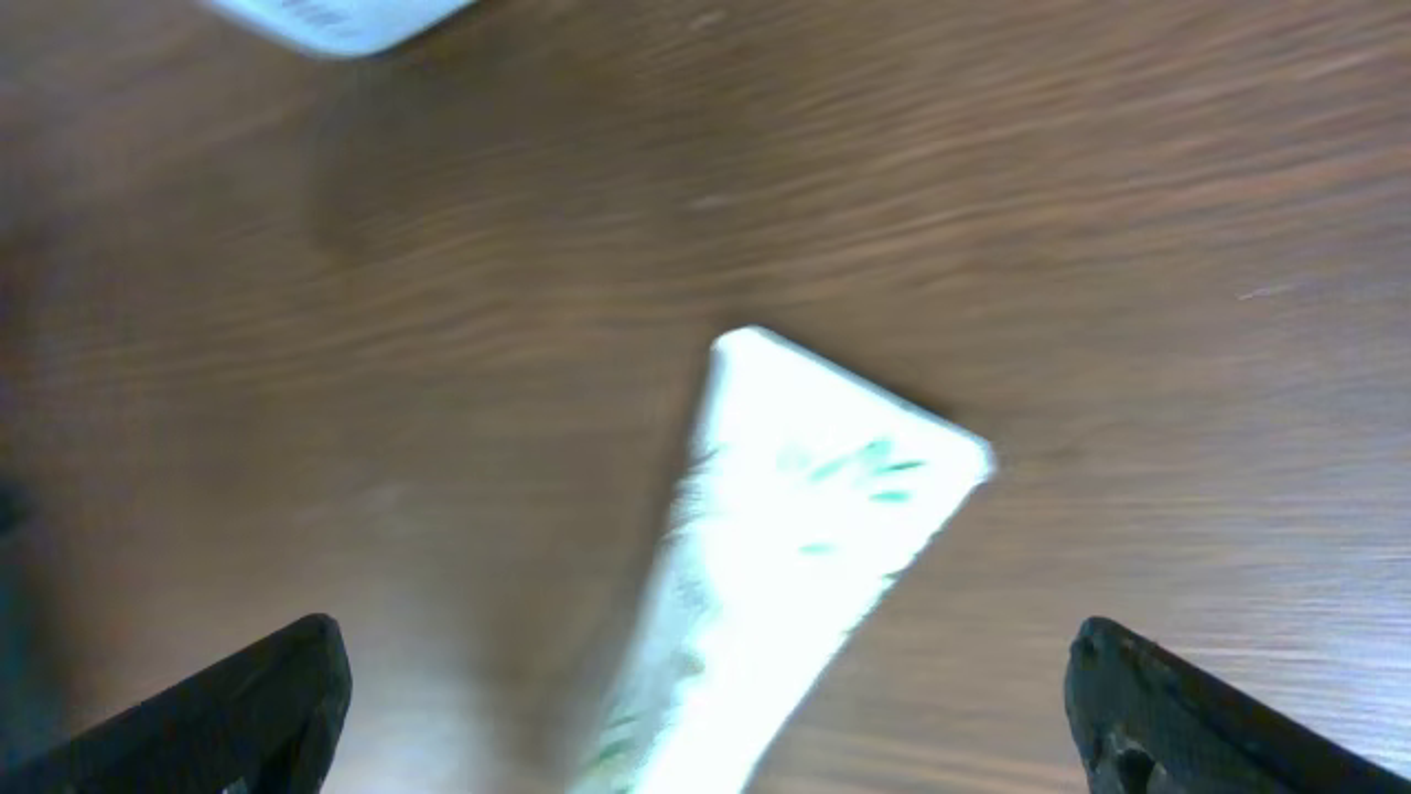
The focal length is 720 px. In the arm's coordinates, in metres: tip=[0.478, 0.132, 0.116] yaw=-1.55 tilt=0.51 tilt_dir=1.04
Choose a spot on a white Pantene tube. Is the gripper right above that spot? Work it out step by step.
White Pantene tube: at (830, 477)
Spot straight below the gripper: (883, 454)
Offset right in the image: about -0.015 m
Offset up in the image: about -0.009 m
Image right, in the arm's axes = (cos(yaw), sin(yaw)) = (cos(-1.55), sin(-1.55)) = (0.021, -1.000)
Image up, in the arm's axes = (-sin(yaw), cos(yaw)) = (1.000, 0.021)
Move = offset right * image right + offset up * image up = -0.015 * (0.021, -1.000) + (-0.009) * (1.000, 0.021) = (-0.009, 0.015) m
New position = tip + move = (0.478, 0.132) + (-0.009, 0.015) = (0.469, 0.147) m
Distance to move = sqrt((-0.009)^2 + 0.015^2) = 0.017 m
Lined up (within 0.02 m)? 0.017 < 0.02, so yes
